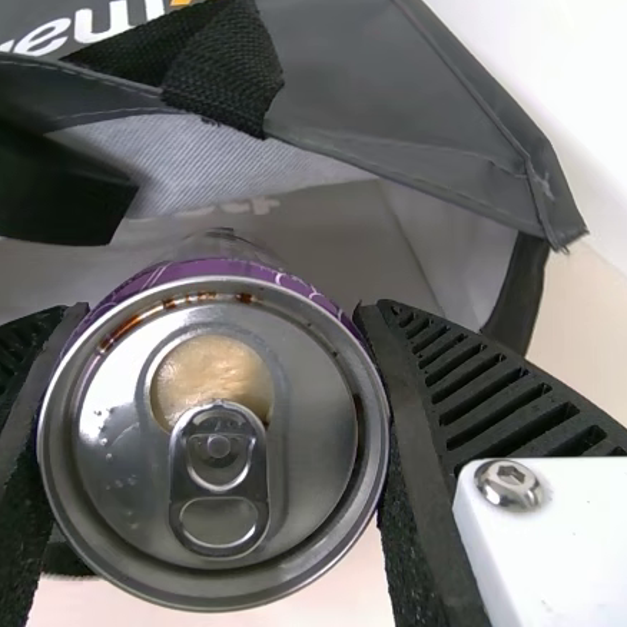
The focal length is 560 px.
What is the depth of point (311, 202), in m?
0.434
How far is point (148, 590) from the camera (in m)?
0.088
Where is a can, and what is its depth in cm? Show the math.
Pixel: (214, 434)
Endpoints: (103, 576), (325, 297)
Apparent span = √((325 - 103)² + (576 - 297)²) = 357 px
True span ≈ 5.6 cm
Depth = focal length × true span / apparent span = 560 × 5.6 / 357 = 8.8 cm
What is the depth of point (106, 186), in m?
0.164
